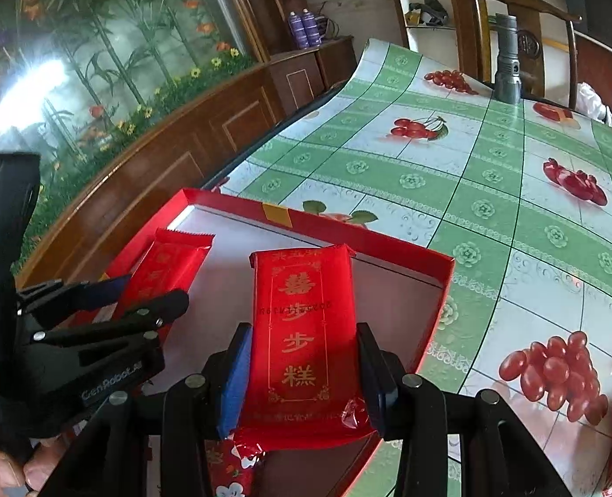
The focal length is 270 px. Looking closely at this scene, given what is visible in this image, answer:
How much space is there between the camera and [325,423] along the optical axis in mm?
81

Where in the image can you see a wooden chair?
(526,15)

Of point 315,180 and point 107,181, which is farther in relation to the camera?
point 107,181

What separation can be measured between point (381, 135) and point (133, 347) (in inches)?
11.86

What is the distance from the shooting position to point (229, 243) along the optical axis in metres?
0.217

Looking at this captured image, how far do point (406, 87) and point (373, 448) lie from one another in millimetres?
463

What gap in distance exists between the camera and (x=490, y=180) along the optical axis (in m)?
0.197

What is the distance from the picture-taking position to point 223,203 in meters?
0.235

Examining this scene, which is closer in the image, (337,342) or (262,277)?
(337,342)

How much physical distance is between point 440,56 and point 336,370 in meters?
1.466

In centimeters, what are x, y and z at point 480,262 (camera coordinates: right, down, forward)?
(11.6, 0.8, 15.3)

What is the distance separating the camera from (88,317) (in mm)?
184

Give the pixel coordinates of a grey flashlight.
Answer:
[507,63]

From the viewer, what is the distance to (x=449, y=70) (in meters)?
0.343

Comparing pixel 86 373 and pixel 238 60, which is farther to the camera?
pixel 238 60

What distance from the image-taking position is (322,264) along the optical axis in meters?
0.125

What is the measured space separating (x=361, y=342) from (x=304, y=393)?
0.096 feet

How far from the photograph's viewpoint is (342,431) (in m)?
0.080

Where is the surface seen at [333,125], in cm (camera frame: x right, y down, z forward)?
(3.6, -16.1, 32.9)
